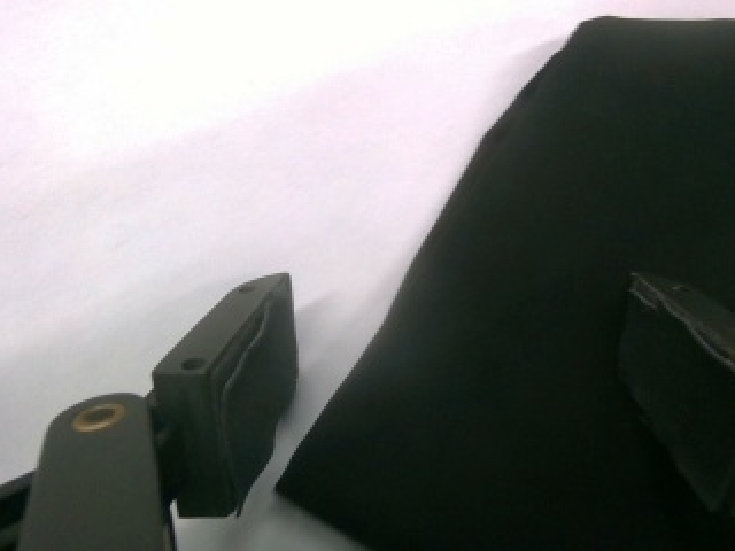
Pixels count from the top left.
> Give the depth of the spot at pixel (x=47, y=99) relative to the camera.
0.139 metres
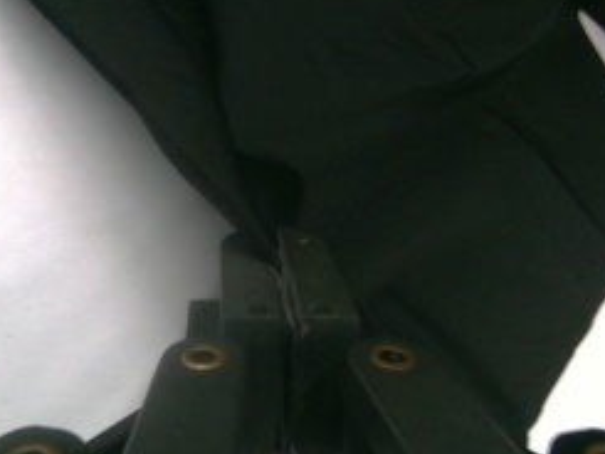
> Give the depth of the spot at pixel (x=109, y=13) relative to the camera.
0.105 metres
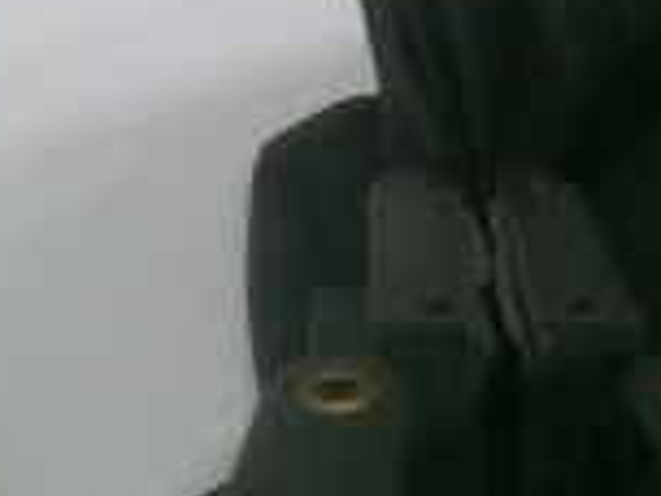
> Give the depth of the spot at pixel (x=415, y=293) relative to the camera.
0.085 metres
